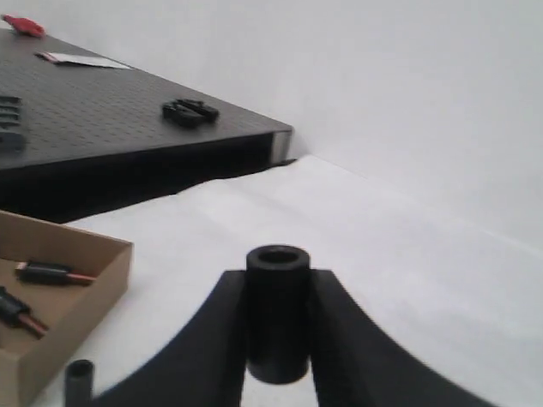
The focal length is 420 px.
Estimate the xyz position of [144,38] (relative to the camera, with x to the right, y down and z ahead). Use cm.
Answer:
(-34.6, -45.0, 114.5)

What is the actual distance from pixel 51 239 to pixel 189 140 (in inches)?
13.01

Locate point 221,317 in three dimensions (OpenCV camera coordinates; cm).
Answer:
(-1.0, 2.4, 9.0)

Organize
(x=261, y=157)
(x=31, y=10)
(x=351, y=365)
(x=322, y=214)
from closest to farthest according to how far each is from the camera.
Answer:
(x=351, y=365) < (x=322, y=214) < (x=261, y=157) < (x=31, y=10)

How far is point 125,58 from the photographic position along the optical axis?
1.219 metres

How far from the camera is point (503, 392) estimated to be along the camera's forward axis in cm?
38.3

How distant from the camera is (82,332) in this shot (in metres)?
0.338

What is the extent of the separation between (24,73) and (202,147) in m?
0.482

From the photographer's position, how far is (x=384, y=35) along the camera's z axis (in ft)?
2.470

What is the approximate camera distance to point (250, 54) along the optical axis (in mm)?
941

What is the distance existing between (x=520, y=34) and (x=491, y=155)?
18.8cm

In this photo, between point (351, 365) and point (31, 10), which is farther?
point (31, 10)

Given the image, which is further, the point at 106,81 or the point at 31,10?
the point at 31,10

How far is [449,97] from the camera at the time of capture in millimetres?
713

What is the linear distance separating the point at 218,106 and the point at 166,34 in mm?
297

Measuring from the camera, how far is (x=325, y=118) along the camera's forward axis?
0.864m

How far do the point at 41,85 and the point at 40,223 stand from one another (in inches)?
21.50

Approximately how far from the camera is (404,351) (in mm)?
79

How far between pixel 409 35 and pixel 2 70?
2.649ft

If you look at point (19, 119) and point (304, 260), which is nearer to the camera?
point (304, 260)

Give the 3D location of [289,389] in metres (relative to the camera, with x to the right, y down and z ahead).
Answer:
(0.014, 0.146, 0.342)

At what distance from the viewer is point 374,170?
0.825 m

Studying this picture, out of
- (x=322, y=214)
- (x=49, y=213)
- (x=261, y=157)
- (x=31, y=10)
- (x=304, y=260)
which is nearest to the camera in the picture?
(x=304, y=260)
